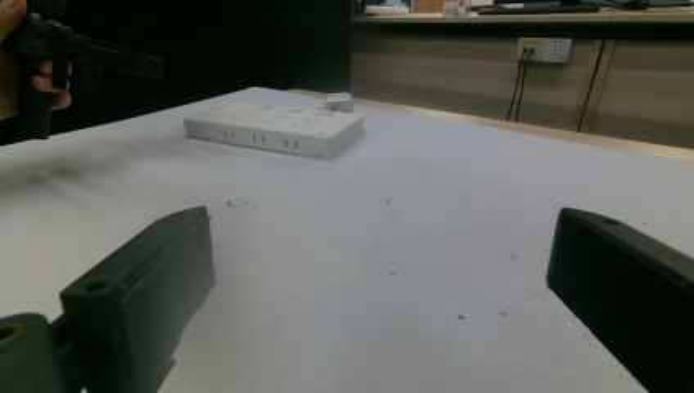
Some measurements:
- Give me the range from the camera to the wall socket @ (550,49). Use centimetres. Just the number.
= 130.7
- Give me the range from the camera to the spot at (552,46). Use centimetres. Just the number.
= 130.2
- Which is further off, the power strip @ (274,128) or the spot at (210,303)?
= power strip @ (274,128)
